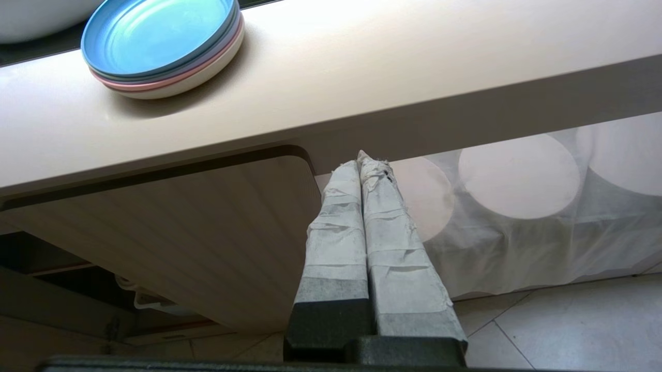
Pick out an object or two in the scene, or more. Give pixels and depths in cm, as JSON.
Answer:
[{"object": "cabinet", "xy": [207, 221], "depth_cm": 45.3}, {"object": "white cloth", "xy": [516, 221], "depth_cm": 66.8}]

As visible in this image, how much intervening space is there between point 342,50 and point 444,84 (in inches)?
5.13

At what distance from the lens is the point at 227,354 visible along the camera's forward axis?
106.9 centimetres

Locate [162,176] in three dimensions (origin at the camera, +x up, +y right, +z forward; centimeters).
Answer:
(1.4, -19.3, 36.8)

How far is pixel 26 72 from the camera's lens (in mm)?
489

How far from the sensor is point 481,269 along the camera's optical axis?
750 millimetres

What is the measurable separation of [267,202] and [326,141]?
12.5cm

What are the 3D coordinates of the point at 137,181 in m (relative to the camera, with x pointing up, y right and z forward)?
(0.009, -0.225, 0.372)

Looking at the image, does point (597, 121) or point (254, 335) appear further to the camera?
point (254, 335)

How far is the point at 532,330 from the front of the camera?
95.8cm

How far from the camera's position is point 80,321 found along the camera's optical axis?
3.036ft

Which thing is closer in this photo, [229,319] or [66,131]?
[66,131]

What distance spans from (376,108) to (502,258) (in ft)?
1.85

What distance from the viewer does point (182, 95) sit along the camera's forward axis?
39.1 cm

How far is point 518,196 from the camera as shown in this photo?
68.8cm

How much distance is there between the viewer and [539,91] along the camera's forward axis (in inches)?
12.86

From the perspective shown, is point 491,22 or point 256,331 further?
point 256,331

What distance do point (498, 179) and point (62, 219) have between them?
2.537ft
